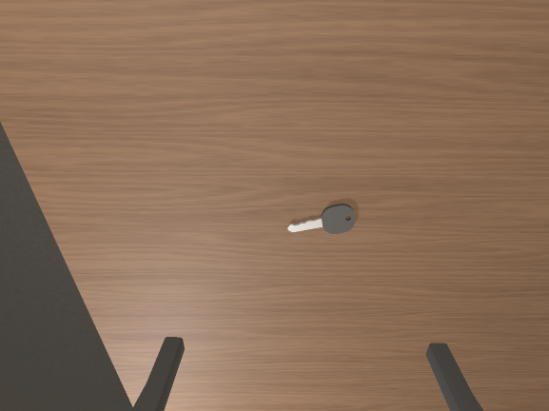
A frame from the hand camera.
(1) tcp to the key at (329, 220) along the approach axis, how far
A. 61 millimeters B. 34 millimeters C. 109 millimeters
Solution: C.
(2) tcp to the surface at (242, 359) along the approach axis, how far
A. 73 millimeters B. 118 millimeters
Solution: B.
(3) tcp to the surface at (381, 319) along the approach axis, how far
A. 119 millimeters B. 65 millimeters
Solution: A.
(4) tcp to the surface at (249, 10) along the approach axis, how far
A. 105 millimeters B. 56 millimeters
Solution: A.
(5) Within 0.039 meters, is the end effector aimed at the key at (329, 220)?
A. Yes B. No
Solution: A.
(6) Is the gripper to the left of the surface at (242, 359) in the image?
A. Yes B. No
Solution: B.
